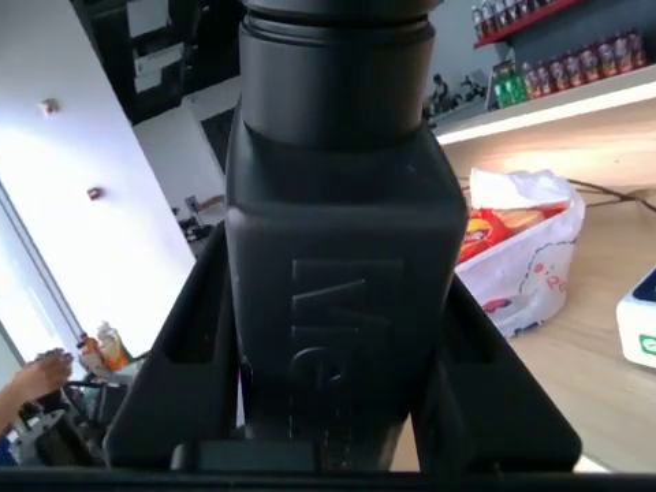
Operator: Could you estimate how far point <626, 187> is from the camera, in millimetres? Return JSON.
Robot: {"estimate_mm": 775}
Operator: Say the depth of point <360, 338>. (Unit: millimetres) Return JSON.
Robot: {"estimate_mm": 78}
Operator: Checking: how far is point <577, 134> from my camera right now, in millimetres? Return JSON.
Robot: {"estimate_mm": 822}
